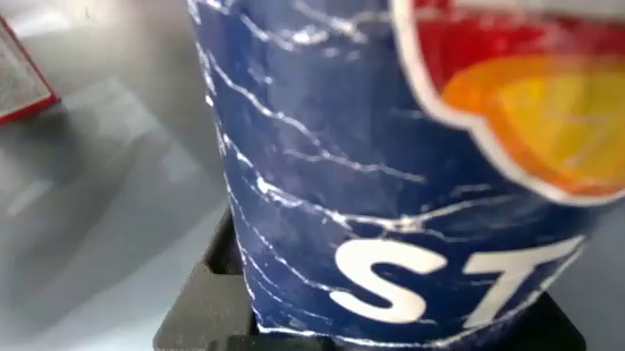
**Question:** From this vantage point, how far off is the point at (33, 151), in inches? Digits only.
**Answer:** 9.1

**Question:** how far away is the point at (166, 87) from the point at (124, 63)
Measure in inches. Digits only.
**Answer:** 1.9

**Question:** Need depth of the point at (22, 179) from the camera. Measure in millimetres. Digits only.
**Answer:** 217

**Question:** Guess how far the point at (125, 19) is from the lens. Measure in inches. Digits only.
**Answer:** 12.5

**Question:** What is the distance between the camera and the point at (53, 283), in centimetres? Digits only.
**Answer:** 17.8

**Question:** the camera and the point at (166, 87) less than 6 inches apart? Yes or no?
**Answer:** No

